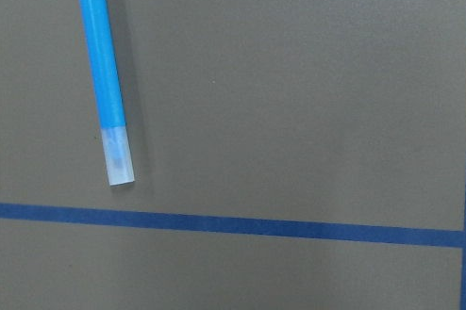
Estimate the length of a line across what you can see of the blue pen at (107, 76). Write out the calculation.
Real size ≈ 1.5 cm
Edge pixels: (93, 79), (117, 75)
Size in pixels = √((117 - 93)² + (79 - 75)²) = 24 px
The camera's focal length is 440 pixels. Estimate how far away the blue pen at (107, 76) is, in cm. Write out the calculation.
Distance from the camera = focal length · real size / size in pixels = 440 · 1.5 / 24 = 27.5 cm
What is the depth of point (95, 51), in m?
0.267
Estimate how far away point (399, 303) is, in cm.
26.2
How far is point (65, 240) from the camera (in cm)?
28.0
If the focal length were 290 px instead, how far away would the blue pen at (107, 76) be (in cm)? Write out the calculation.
Distance from the camera = focal length · real size / size in pixels = 290 · 1.5 / 24 = 18.1 cm
